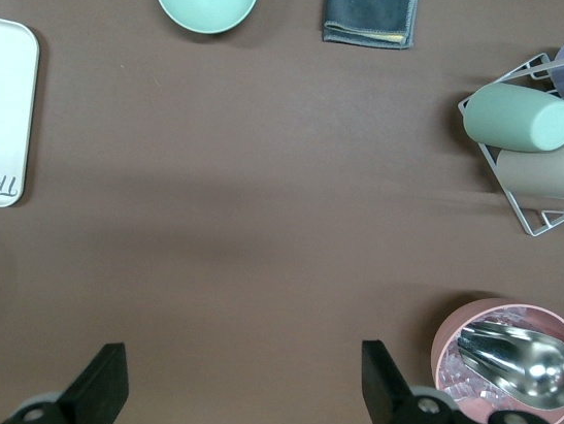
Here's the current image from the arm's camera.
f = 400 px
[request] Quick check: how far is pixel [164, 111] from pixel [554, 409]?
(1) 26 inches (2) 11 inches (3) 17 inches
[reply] 1
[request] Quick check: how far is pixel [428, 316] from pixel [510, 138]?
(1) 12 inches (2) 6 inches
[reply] 1
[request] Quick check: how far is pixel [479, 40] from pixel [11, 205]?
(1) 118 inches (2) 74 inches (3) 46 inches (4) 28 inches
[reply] 4
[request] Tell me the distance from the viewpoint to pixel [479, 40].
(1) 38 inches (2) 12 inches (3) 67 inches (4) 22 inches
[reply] 4
